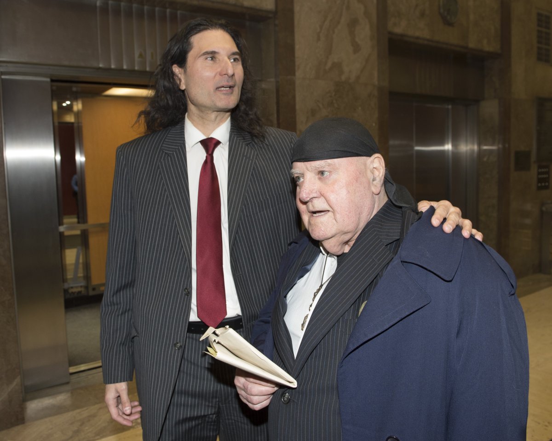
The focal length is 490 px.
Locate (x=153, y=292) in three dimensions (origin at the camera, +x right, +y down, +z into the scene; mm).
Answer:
(-489, 287, 1953)

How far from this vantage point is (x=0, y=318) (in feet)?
11.7

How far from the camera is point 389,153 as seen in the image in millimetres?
6223

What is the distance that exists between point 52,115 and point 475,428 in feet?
12.9

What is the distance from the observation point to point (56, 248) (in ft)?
13.2

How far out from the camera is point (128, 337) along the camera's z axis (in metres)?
2.12

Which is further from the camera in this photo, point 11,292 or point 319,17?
point 319,17

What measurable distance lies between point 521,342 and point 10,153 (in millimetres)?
3782

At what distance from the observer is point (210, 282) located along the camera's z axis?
192 centimetres

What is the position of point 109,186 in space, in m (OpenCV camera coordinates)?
(-1.63, -0.33, 4.77)

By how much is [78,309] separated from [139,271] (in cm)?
314

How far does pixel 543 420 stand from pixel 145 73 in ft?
13.4

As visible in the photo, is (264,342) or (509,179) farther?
(509,179)

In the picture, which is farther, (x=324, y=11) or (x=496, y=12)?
(x=496, y=12)

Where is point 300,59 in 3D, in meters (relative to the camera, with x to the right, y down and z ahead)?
(0.23, -1.57, 4.75)

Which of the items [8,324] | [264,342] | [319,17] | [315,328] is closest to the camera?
[315,328]

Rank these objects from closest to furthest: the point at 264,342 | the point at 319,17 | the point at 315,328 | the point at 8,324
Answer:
the point at 315,328
the point at 264,342
the point at 8,324
the point at 319,17

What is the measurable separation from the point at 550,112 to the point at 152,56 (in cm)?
642

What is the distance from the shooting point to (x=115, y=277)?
6.72 ft

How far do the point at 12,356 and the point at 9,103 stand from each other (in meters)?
1.92

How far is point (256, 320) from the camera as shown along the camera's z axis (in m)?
1.96

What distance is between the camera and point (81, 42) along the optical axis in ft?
12.6

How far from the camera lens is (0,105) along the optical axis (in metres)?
3.51
